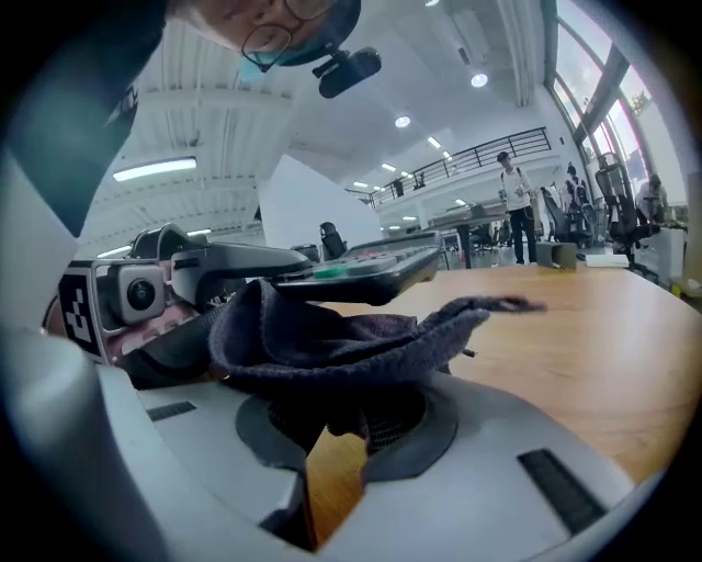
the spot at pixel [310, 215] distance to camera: 346 centimetres
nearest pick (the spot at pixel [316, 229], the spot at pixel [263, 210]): the spot at pixel [263, 210]
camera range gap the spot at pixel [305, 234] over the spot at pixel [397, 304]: 285 centimetres
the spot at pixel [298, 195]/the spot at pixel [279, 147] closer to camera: the spot at pixel [279, 147]
